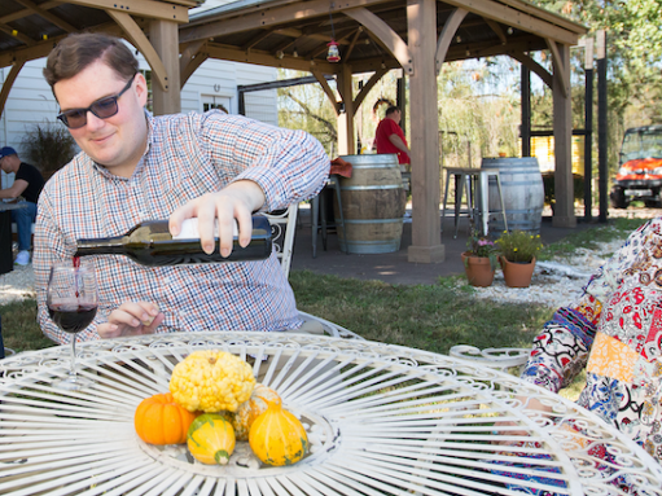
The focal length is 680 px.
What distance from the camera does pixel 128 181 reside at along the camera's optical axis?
6.64 feet

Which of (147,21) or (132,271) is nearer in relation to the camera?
(132,271)

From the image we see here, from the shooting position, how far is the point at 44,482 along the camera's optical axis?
1037 millimetres

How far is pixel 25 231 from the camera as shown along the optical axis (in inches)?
276

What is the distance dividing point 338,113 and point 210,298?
427 inches

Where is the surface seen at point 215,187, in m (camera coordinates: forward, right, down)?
(2.14, -0.38, -0.20)

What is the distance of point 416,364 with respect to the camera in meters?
1.77

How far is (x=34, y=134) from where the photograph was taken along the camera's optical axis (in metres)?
8.93

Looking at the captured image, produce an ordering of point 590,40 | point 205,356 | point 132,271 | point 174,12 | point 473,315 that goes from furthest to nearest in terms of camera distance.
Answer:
point 590,40
point 174,12
point 473,315
point 132,271
point 205,356

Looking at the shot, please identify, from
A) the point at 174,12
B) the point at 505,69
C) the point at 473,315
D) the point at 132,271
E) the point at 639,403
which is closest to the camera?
the point at 639,403

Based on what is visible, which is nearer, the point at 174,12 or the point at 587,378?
the point at 587,378

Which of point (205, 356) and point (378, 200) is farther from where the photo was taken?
point (378, 200)

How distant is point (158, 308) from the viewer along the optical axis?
1.89m

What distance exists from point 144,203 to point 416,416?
1.06 metres

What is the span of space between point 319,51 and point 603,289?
1025 cm

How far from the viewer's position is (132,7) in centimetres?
627

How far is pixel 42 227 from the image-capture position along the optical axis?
2.03m

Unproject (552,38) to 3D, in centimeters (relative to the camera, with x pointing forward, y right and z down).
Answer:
(983, 296, -293)

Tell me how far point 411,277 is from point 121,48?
4505mm

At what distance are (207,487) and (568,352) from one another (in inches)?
43.3

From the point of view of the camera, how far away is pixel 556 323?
192 centimetres

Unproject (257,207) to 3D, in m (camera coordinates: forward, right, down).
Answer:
(1.75, -0.20, -0.11)

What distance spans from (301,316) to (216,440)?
4.11ft
